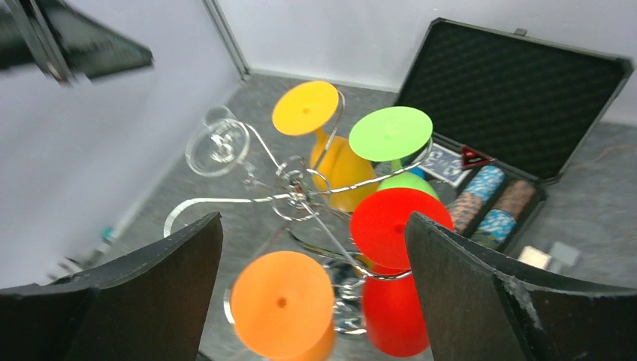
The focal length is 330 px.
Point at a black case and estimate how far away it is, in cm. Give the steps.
Pixel: (514, 92)
Opposite edges: (415, 58), (568, 162)
Size in pixels = √((568 - 415)² + (162 - 58)²) = 185 px
Actual size ≈ 33.4 cm
Depth = focal length · actual size / size in pixels = 330 · 33.4 / 185 = 59.6 cm
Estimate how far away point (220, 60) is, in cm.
99.6
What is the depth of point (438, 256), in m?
0.109
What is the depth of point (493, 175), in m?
0.549
